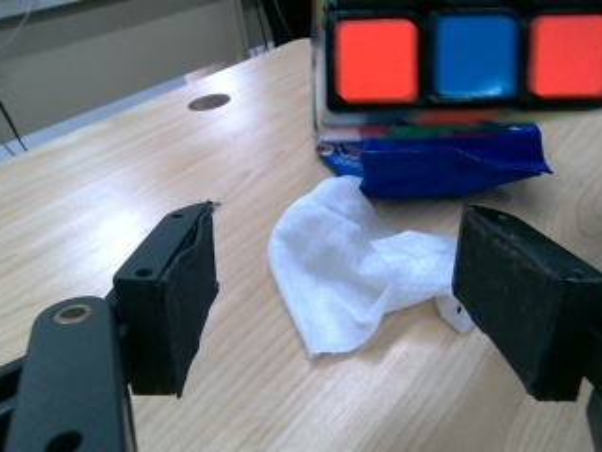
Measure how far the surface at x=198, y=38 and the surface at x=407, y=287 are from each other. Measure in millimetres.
1749 millimetres
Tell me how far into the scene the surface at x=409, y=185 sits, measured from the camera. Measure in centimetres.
25.5 centimetres
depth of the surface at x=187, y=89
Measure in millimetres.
513 millimetres
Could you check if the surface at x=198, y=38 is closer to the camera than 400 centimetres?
yes
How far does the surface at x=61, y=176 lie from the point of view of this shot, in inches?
14.4 inches
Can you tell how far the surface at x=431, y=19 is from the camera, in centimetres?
8.3 centimetres
